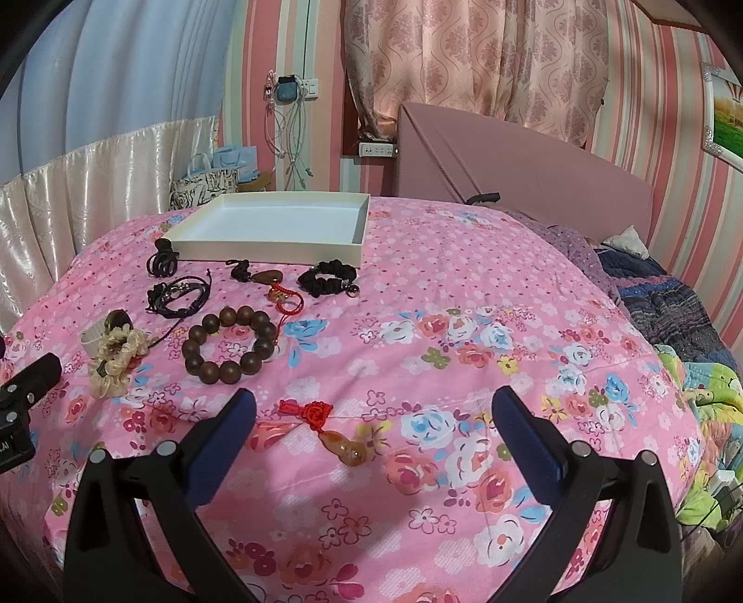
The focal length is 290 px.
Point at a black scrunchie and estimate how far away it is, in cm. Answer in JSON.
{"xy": [327, 278], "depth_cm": 34.4}
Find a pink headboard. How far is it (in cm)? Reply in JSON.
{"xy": [534, 171], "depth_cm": 112.2}
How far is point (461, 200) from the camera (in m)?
1.15
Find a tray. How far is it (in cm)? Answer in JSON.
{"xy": [279, 232], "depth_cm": 44.8}
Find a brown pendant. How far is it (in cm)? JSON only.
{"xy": [270, 278], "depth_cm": 32.9}
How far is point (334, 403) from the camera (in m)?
0.20
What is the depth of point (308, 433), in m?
0.18
